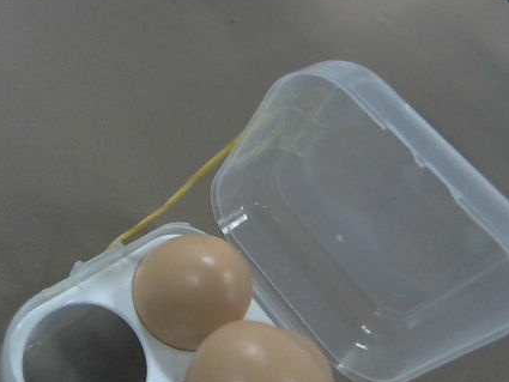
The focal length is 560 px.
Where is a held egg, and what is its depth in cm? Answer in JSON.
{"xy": [260, 363], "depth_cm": 14.6}
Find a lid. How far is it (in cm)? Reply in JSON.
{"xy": [380, 214], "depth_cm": 21.9}
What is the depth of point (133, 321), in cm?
19.8
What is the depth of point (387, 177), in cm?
20.9
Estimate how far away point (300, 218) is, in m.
0.25
